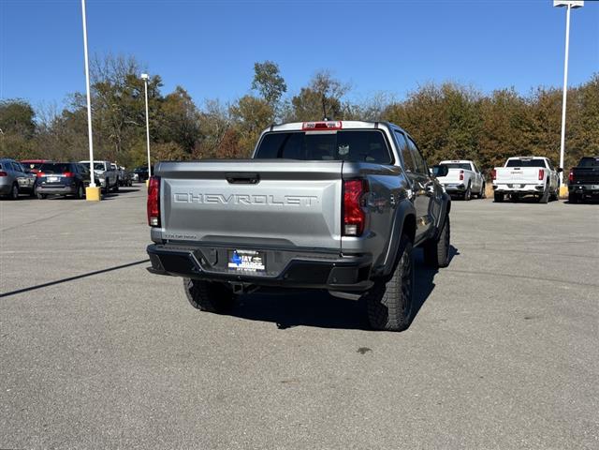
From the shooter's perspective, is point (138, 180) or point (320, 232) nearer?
point (320, 232)

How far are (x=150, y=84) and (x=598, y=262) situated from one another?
6324 centimetres

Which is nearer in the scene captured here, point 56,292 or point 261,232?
point 261,232

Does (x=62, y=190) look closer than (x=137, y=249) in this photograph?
No

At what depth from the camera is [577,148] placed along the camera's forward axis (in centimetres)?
3741

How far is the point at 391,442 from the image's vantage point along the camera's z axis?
3047mm

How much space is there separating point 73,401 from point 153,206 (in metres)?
1.79

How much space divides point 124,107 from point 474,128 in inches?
1637

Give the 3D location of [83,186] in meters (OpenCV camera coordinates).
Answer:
(-10.12, -1.82, 25.00)

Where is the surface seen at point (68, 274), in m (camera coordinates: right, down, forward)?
(-3.35, 0.71, 7.73)

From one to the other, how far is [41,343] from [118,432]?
6.59ft

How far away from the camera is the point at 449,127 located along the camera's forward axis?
4216 cm

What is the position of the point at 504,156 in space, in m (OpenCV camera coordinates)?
(15.44, -5.17, 40.06)

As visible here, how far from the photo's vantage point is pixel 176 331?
5117 millimetres

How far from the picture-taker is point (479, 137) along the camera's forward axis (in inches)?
1646

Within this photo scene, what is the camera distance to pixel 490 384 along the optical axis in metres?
3.85

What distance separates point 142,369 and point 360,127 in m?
3.41

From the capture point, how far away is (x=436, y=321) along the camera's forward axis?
17.8 feet

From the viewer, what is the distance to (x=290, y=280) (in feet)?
13.7

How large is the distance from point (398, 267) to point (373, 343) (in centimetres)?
72

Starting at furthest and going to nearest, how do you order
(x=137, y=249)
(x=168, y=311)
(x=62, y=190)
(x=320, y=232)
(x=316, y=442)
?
1. (x=62, y=190)
2. (x=137, y=249)
3. (x=168, y=311)
4. (x=320, y=232)
5. (x=316, y=442)

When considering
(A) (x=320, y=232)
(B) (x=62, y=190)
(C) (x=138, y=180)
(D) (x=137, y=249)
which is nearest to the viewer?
(A) (x=320, y=232)

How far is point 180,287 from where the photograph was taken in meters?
6.92
